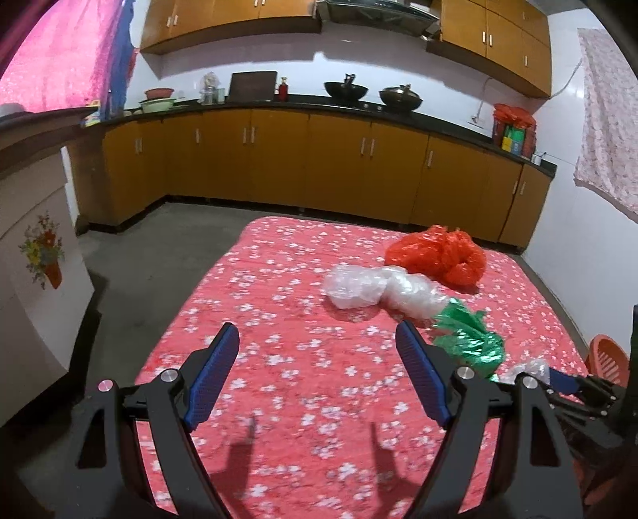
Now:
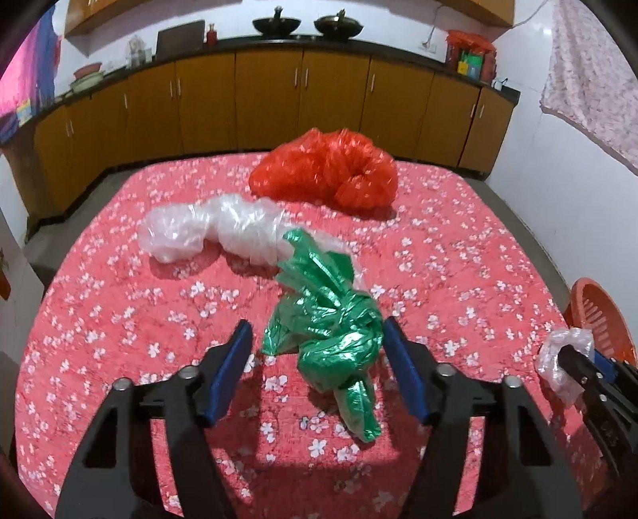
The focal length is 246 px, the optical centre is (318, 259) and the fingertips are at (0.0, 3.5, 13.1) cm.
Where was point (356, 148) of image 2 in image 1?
[465, 244]
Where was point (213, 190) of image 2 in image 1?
[351, 255]
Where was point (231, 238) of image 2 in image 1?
[405, 298]
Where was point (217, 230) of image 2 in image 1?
[391, 291]
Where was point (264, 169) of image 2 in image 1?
[400, 249]
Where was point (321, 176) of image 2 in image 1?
[439, 260]
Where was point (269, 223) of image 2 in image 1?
[429, 292]
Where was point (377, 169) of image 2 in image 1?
[476, 260]
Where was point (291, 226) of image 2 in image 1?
[441, 294]
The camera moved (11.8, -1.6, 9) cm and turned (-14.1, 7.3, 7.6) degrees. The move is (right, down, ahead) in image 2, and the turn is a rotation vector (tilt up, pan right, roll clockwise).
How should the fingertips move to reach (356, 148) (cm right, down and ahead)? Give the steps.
In image 1: (465, 244)
Lens distortion: too large to triangulate
Estimated depth ≈ 20.9 cm
Right of the camera ≈ 3.4 cm
Down from the camera ≈ -10.2 cm
Offset = (right, down, depth) − fingertips = (3.4, -10.2, 20.9) − (0.0, 3.5, 13.1) = (3.4, -13.7, 7.8) cm
Between the fingers? no
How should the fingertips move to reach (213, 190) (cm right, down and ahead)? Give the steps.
In image 1: (351, 255)
Lens distortion: too large to triangulate
Estimated depth ≈ 25.5 cm
Right of the camera ≈ -12.1 cm
Down from the camera ≈ -7.9 cm
Offset = (right, down, depth) − fingertips = (-12.1, -7.9, 25.5) − (0.0, 3.5, 13.1) = (-12.1, -11.4, 12.4) cm
Between the fingers? no
